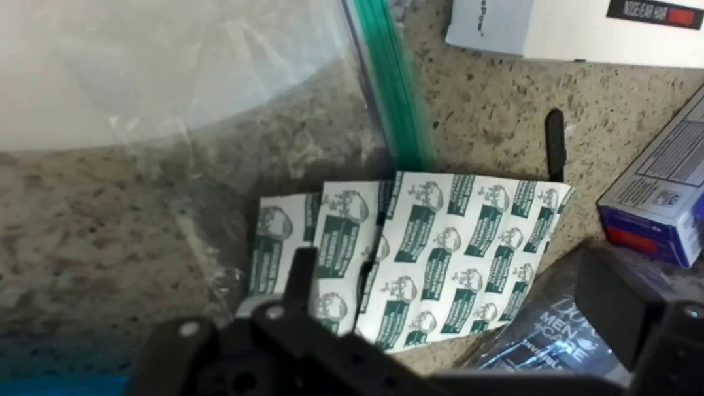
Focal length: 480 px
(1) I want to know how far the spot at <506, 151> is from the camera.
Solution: The camera is 24 centimetres from the spot at <506, 151>.
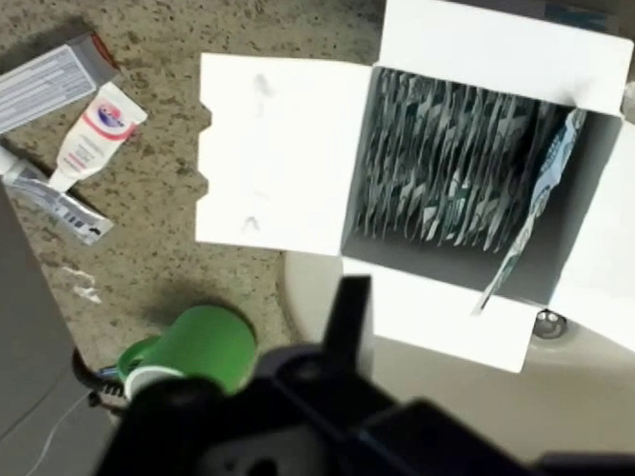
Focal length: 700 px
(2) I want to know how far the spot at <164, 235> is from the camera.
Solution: The camera is 58 centimetres from the spot at <164, 235>.
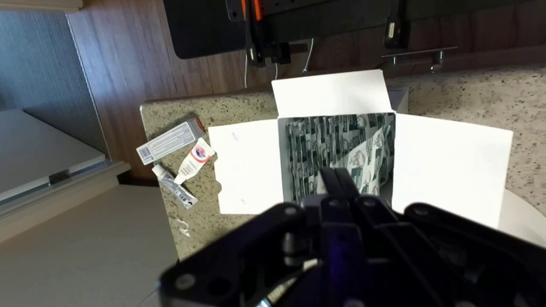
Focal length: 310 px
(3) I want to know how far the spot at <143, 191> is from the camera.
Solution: The camera is 170 centimetres from the spot at <143, 191>.
